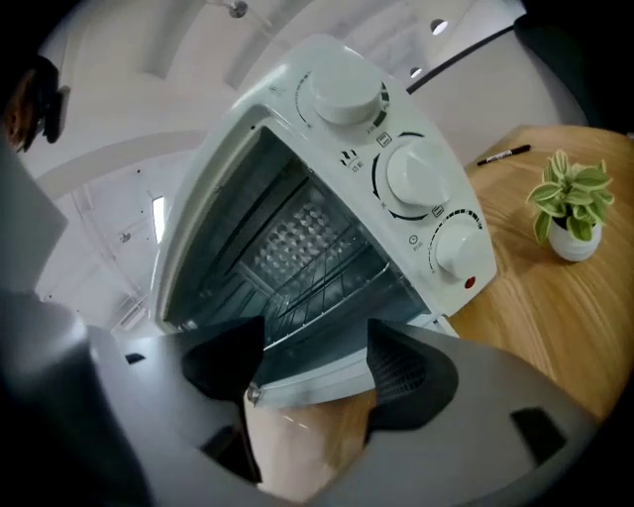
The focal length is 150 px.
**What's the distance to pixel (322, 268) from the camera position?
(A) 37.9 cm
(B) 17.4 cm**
(A) 37.9 cm

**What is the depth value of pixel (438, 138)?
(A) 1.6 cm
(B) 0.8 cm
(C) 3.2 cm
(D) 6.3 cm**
(D) 6.3 cm

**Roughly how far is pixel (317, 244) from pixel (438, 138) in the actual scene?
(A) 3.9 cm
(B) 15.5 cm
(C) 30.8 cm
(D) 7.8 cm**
(C) 30.8 cm

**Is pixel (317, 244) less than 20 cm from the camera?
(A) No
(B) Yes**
(A) No

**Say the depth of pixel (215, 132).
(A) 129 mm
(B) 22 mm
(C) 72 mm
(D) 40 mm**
(C) 72 mm

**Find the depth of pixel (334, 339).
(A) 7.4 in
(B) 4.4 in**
(A) 7.4 in

